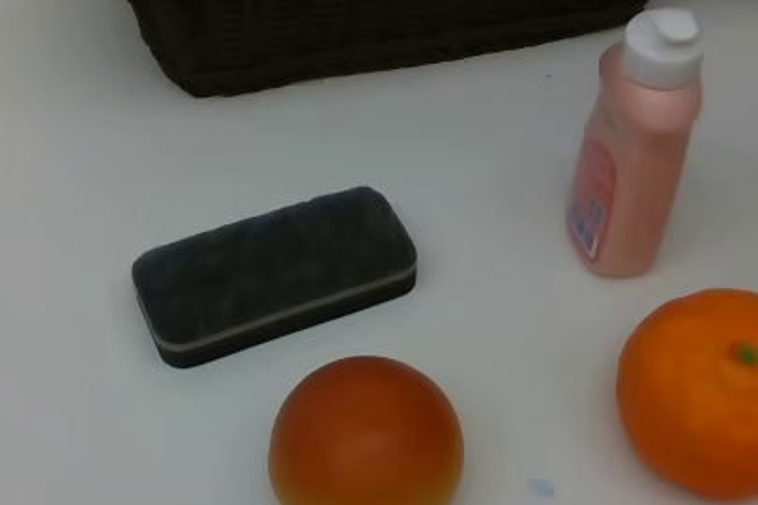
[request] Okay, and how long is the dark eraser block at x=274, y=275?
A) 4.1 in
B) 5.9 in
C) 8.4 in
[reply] A
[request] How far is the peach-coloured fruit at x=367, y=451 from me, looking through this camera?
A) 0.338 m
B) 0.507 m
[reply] A
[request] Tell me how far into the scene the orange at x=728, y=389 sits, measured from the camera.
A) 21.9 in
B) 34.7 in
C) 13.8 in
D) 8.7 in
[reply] C
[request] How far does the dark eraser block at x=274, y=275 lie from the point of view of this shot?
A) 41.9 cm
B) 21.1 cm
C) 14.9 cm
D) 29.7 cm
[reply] A
